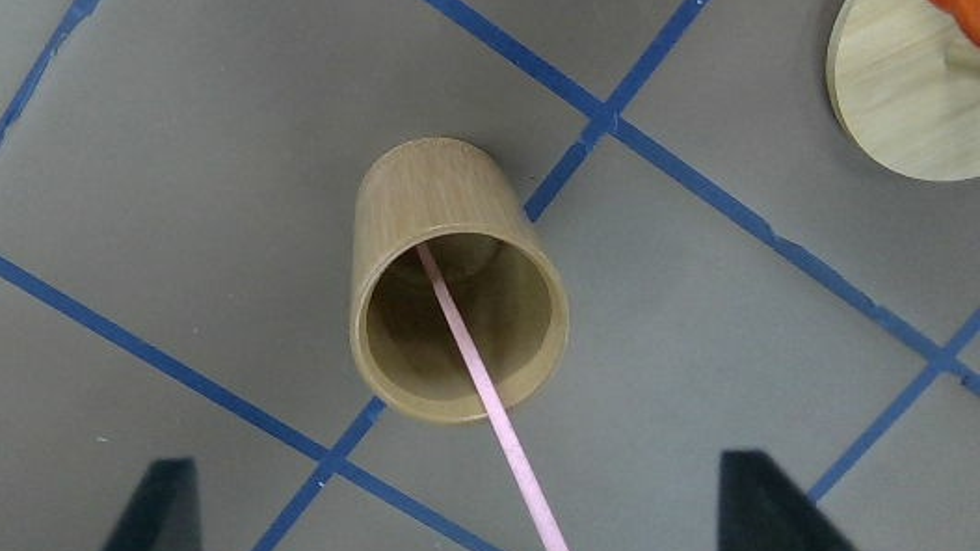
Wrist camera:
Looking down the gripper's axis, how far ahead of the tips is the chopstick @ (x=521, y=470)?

Around 13.1 cm forward.

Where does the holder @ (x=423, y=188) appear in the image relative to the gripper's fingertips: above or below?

The holder @ (x=423, y=188) appears above the gripper's fingertips in the image.

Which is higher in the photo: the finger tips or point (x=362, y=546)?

The finger tips are higher in the photo.

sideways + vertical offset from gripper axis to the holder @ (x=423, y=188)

To center the holder @ (x=423, y=188) on the tool axis, the gripper moves 0.1 cm right and 2.5 cm up.

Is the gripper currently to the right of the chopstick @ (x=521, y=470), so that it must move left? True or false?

false

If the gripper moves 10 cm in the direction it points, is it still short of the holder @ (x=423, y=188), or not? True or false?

true

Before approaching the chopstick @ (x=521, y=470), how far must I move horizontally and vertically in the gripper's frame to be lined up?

Move the gripper 3.3 cm right and 6.4 cm down.

